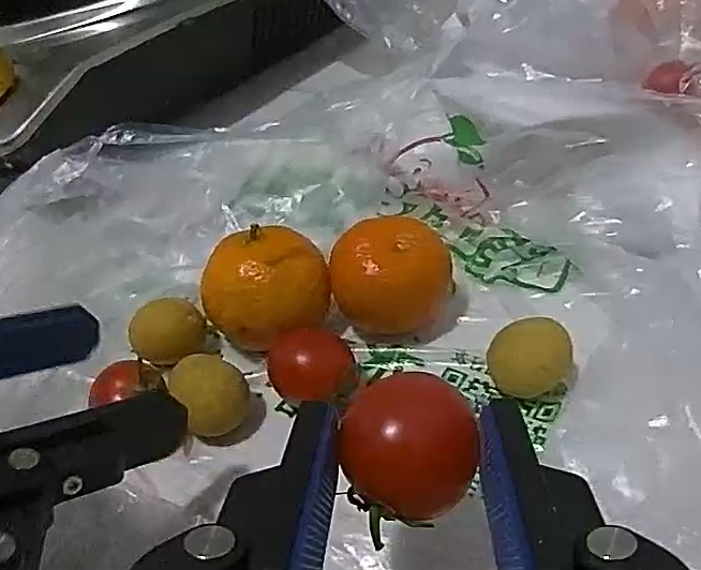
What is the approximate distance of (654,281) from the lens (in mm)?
205

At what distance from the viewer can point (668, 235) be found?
8.40 inches

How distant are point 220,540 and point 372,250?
14.0 centimetres

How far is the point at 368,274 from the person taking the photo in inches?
8.25

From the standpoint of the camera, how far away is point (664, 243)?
0.212 m

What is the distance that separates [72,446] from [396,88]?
19.9 cm

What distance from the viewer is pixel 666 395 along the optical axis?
0.565ft

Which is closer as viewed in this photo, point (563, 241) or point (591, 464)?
point (591, 464)

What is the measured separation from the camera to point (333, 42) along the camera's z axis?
0.511 metres

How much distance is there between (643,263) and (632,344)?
0.121 feet

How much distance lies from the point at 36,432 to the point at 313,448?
0.071m

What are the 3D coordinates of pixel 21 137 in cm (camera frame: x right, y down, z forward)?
(-15.6, -6.7, 27.8)

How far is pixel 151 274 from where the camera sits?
26.8 cm

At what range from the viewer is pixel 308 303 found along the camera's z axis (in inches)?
8.44

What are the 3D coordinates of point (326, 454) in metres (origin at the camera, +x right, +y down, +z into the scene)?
(-0.004, 0.028, 0.107)

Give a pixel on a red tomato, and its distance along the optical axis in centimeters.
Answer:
(408, 444), 11.2 centimeters

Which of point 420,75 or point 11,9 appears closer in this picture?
point 420,75

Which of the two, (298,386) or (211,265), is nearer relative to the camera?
(298,386)
